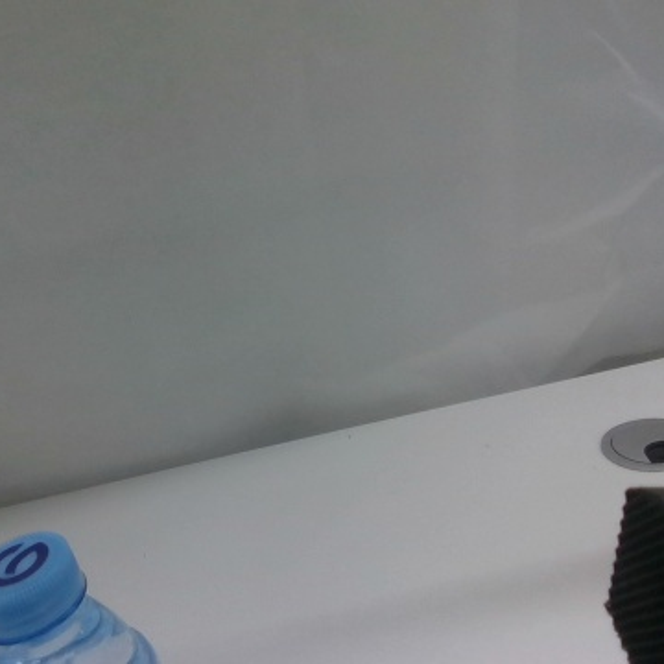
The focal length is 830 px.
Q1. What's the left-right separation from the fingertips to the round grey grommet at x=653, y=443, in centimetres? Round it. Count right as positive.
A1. +23

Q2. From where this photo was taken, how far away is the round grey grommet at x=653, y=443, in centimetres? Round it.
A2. 48

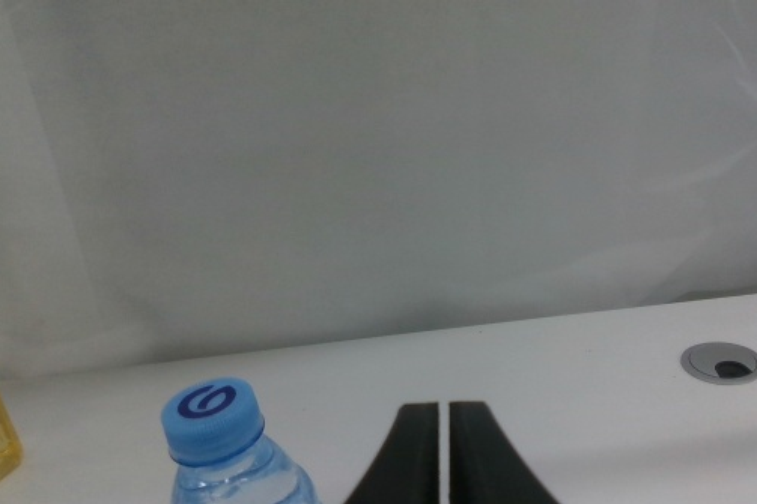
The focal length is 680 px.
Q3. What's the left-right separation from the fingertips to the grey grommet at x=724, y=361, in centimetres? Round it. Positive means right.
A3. +21

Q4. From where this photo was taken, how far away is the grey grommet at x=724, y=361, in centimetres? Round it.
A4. 49

